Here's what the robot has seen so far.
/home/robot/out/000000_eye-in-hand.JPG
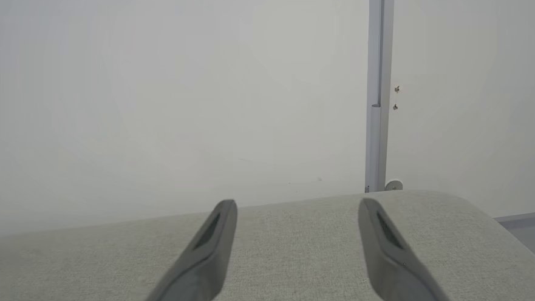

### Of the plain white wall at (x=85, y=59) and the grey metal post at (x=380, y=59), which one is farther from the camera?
The grey metal post

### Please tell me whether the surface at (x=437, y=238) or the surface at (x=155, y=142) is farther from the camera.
The surface at (x=155, y=142)

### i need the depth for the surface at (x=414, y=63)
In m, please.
~0.622 m

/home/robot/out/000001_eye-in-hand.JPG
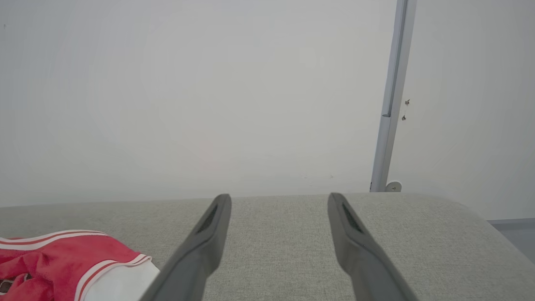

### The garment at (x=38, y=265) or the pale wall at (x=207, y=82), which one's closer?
The garment

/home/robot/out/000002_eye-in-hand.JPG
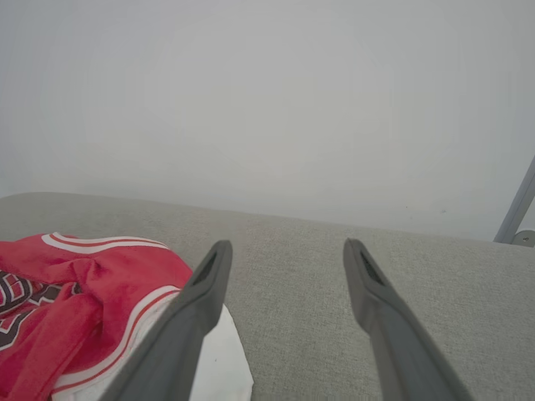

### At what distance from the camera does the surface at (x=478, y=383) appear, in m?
~0.202 m

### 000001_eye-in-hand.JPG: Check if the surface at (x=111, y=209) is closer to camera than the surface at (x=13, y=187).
Yep

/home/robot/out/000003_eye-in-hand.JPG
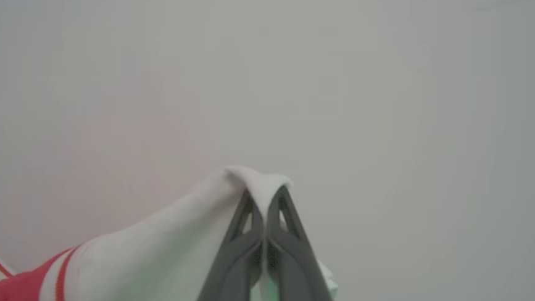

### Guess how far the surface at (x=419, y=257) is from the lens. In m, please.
~0.352 m

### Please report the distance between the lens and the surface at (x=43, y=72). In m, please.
~0.318 m

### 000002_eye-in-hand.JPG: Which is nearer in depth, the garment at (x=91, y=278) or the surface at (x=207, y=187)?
The garment at (x=91, y=278)

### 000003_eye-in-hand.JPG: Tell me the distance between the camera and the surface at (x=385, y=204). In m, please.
~0.344 m

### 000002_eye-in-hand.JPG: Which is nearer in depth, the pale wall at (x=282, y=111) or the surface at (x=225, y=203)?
The pale wall at (x=282, y=111)

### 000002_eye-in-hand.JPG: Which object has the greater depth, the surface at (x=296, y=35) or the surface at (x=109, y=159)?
The surface at (x=109, y=159)

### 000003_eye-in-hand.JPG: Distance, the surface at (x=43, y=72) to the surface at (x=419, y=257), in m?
~0.462 m

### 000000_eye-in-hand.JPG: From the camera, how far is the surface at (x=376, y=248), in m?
~0.083 m

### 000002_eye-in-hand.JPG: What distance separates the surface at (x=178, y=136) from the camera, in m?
~0.547 m

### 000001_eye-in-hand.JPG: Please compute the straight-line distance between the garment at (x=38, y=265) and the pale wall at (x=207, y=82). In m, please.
~0.391 m

